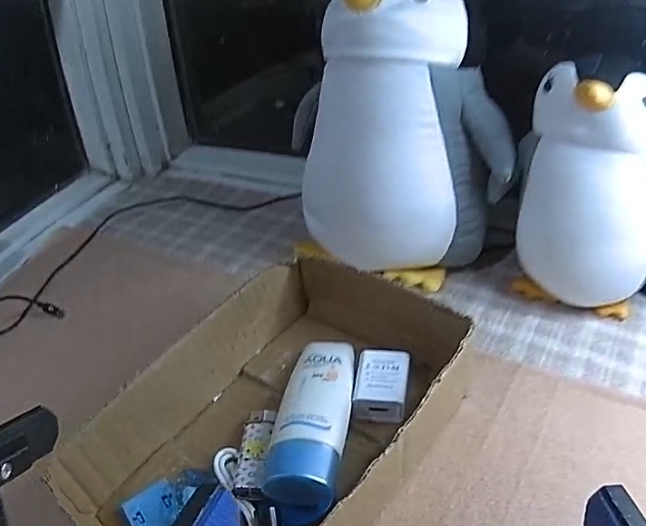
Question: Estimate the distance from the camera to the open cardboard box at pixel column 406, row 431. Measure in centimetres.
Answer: Approximately 30.2 centimetres.

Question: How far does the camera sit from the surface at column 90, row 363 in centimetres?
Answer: It's about 47.6 centimetres away.

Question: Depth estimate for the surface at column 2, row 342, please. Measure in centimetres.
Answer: Estimated at 52.2 centimetres.

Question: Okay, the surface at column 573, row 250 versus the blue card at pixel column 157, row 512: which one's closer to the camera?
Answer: The blue card at pixel column 157, row 512, I think.

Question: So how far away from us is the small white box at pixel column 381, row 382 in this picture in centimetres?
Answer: 37.1 centimetres, roughly.

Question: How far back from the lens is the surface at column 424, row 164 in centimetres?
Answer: It's roughly 45.0 centimetres from the lens.

